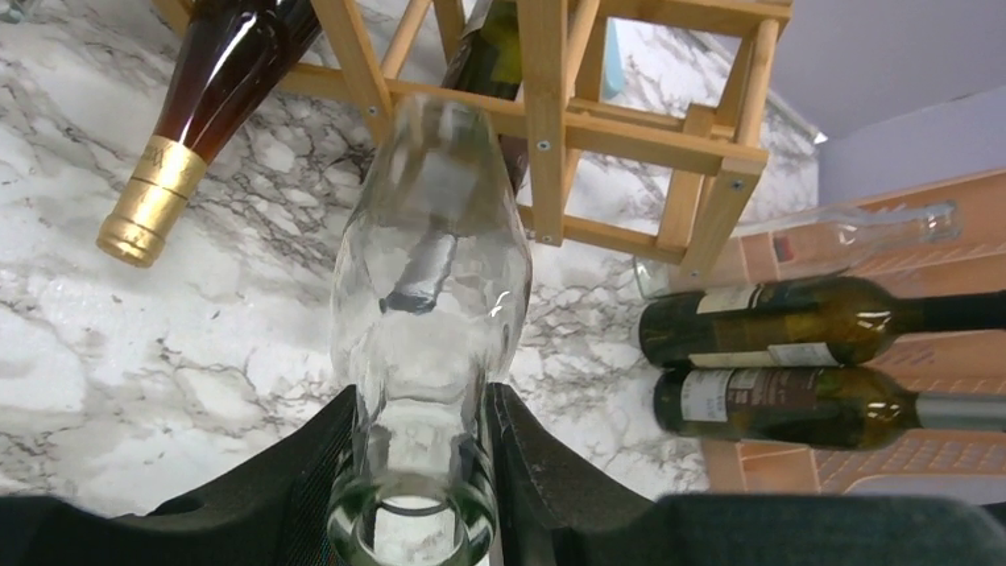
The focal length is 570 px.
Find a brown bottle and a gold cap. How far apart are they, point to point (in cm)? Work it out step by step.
Brown bottle: at (251, 36), depth: about 29.8 cm
Gold cap: at (161, 185), depth: about 28.1 cm
Difference in the image plane: about 9.1 cm
Depth difference = 29.8 - 28.1 = 1.7 cm
Distance = sqrt(difference in the image plane^2 + depth difference^2) = sqrt(9.1^2 + 1.7^2) = 9.3 cm
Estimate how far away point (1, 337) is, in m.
0.30
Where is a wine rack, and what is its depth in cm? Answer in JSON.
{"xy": [700, 144], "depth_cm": 29.5}
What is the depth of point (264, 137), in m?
0.39
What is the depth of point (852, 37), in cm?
71.4
